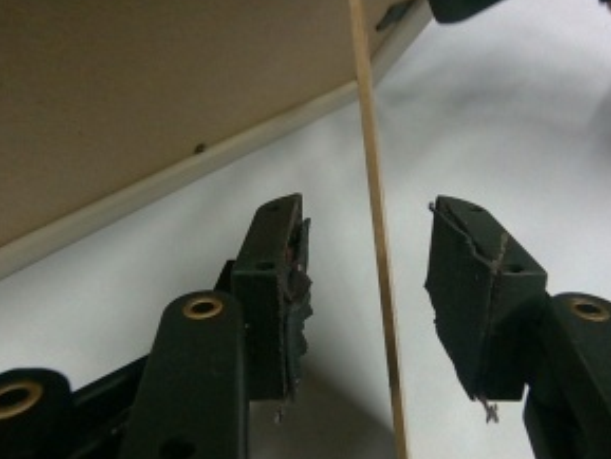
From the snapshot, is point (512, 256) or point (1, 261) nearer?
point (512, 256)

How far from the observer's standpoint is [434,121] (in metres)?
0.27

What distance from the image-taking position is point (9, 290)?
186 mm

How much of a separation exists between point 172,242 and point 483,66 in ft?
0.81

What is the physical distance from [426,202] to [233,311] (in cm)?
18.1

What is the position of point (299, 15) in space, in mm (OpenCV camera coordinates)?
(-2, -74, 156)

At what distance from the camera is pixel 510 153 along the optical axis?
0.865 ft

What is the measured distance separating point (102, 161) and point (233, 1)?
0.07 meters

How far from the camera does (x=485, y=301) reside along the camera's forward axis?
0.08 metres

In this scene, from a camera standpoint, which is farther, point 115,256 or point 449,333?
point 115,256

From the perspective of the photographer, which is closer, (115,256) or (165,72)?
(165,72)

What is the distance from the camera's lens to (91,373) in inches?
6.70

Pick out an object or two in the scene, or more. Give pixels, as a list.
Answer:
- thin stand leg [375,210]

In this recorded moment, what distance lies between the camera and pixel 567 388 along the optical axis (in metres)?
0.06

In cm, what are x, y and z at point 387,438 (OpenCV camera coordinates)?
(3.0, 7.5, 16.5)

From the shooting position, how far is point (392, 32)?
216 mm

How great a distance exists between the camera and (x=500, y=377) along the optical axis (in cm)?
7.9

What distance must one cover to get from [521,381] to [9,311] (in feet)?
0.60
